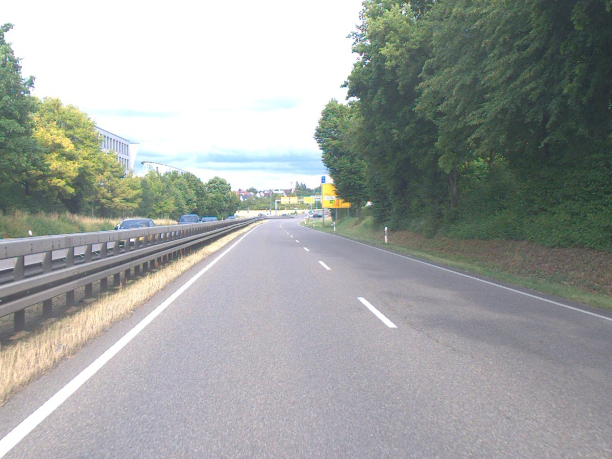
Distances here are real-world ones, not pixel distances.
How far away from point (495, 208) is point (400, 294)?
2410 centimetres

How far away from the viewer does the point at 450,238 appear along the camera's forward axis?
141ft

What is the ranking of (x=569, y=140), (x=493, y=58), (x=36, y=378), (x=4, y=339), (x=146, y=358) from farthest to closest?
1. (x=493, y=58)
2. (x=569, y=140)
3. (x=4, y=339)
4. (x=146, y=358)
5. (x=36, y=378)

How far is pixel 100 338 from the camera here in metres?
9.82

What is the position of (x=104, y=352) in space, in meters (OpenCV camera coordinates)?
(-2.24, 1.31, 8.74)

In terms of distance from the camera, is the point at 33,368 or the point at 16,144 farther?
the point at 16,144

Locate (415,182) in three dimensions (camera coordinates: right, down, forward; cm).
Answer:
(751, -305, 5471)

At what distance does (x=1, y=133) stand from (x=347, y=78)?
61.0 feet

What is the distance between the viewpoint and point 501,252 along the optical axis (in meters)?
31.8

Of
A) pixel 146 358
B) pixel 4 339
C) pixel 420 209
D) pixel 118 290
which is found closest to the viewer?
pixel 146 358

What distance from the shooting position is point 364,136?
187 feet

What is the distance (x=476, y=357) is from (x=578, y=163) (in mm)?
19983

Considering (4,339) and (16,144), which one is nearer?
(4,339)

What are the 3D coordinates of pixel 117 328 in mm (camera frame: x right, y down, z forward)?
(-2549, 1280, 10659)

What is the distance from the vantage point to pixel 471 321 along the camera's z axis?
11812 mm

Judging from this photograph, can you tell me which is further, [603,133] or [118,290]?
[603,133]

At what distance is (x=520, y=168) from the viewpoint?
106 feet

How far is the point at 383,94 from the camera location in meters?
43.2

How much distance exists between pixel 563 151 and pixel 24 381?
26394mm

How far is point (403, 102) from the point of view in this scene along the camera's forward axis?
4661 cm

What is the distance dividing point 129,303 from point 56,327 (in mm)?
2719

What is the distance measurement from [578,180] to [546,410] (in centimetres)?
2206

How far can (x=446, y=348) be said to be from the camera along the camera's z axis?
370 inches
